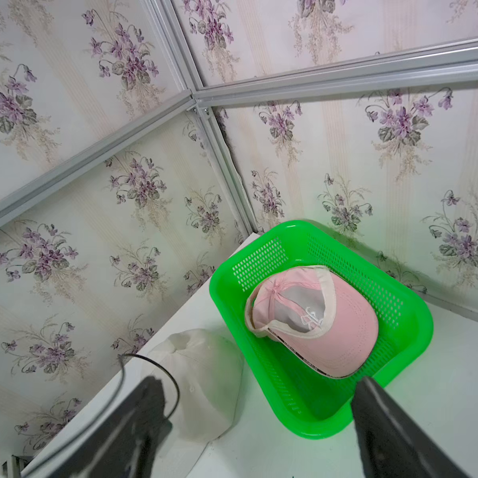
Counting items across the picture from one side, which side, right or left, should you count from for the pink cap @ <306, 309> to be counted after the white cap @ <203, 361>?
Left.
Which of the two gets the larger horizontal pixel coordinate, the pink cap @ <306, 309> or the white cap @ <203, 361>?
The pink cap.
